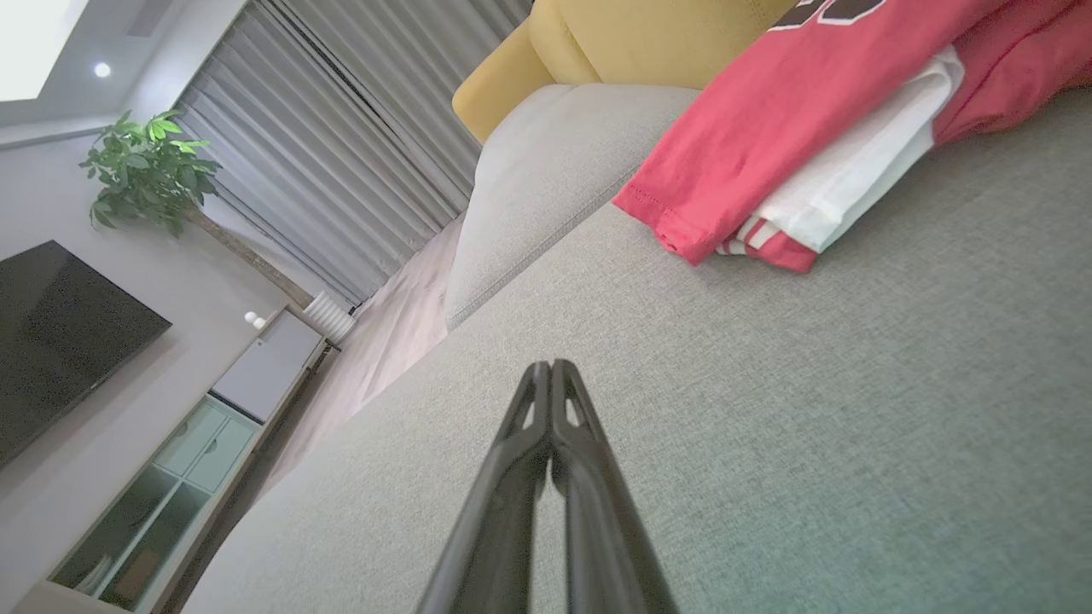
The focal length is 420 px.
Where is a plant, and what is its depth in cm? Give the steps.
Position in the image: (145, 170)
Endpoints: (99, 223), (186, 138)
Size in the image = sqrt((186 - 99)^2 + (223 - 138)^2) = 122 px
Real size ≈ 78.8 cm
Distance = focal length * real size / size in the image = 420 * 78.8 / 122 = 271.3 cm
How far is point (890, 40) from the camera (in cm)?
17.5
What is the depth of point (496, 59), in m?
2.46
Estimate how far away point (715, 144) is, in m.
0.24
